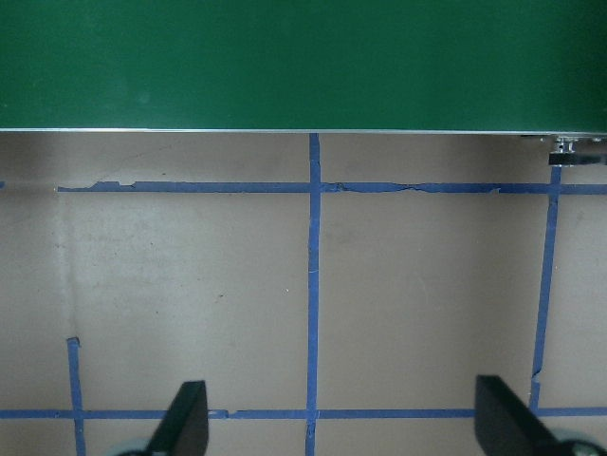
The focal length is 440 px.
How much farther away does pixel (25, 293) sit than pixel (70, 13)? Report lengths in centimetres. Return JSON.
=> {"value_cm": 10.8}
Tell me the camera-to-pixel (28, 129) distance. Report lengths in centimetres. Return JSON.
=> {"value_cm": 34.8}
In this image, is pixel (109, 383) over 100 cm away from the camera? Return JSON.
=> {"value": false}
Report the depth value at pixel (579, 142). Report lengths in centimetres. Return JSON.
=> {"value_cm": 39.1}
